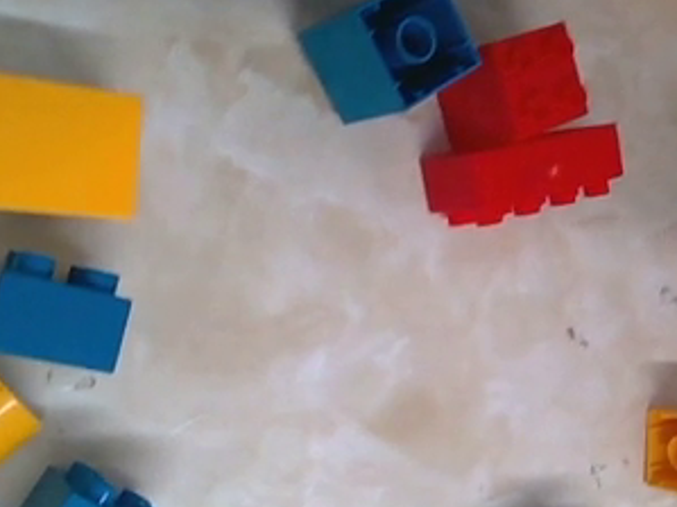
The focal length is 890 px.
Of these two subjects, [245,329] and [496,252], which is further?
[496,252]

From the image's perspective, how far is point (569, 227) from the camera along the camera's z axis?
13.12 inches

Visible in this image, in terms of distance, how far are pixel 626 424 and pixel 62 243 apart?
0.225 metres

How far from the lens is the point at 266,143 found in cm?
27.9

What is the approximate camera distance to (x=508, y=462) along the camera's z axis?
0.323m

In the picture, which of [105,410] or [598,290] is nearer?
[105,410]

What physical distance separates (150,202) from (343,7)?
0.089 meters

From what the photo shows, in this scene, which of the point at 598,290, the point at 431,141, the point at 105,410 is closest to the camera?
the point at 105,410

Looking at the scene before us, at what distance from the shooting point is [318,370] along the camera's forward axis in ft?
0.944

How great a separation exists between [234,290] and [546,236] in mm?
123

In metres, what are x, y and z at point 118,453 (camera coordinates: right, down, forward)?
(-0.062, 0.057, 0.261)

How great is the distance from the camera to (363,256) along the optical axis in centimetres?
29.4

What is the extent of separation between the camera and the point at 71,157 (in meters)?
0.223

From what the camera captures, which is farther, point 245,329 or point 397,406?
point 397,406

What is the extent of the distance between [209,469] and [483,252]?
0.119m

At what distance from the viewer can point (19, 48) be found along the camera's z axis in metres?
0.247

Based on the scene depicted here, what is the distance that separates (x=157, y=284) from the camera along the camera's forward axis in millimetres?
265

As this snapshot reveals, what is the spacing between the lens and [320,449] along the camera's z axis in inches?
11.37

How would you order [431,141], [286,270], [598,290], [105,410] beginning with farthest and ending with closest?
[598,290], [431,141], [286,270], [105,410]

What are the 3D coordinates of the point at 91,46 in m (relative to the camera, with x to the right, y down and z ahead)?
(-0.068, -0.058, 0.256)

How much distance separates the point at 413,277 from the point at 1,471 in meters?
0.138

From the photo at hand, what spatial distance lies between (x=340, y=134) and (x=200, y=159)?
0.047m

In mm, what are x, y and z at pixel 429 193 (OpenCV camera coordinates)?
(31, -20, 302)
